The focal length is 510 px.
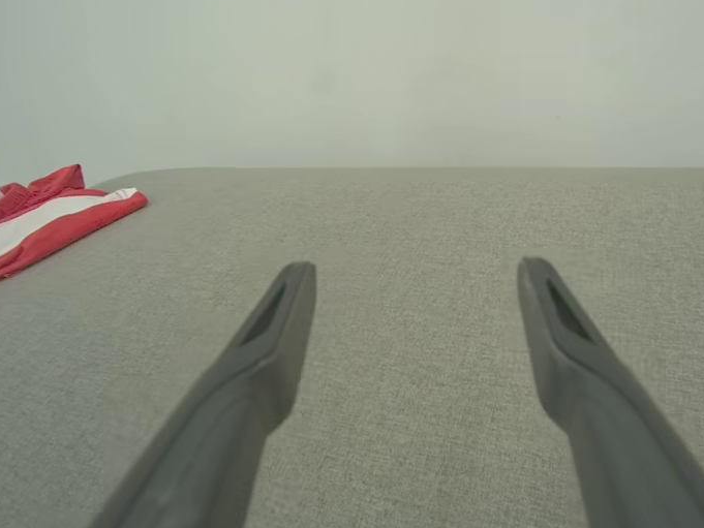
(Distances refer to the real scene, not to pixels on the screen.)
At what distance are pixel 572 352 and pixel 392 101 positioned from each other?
570 mm

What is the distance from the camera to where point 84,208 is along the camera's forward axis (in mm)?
507

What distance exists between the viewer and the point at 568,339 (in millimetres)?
84

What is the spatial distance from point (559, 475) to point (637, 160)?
441mm

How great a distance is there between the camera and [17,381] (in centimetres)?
33.5

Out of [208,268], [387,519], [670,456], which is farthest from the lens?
[208,268]

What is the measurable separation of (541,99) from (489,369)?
396 mm

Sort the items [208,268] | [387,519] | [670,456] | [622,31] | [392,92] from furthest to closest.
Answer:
[392,92]
[622,31]
[208,268]
[387,519]
[670,456]

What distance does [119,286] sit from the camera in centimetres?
39.0

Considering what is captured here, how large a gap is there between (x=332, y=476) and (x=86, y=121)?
0.86 meters

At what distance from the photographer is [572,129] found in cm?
52.3

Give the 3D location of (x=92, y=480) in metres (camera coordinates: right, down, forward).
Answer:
(-0.121, 0.102, 0.257)

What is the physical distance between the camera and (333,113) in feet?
2.17

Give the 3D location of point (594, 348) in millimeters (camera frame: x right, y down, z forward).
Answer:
(41, 14, 81)

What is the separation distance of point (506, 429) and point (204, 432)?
0.535 ft

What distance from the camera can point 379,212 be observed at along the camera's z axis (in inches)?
15.37

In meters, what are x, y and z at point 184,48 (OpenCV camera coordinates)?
(-0.220, -0.291, 0.716)

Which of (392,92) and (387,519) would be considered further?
(392,92)

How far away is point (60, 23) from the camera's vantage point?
0.80 meters

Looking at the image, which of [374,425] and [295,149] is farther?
[295,149]

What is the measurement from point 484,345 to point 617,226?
13.3 centimetres

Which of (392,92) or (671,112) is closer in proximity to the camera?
(671,112)

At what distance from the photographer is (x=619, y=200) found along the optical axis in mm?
328
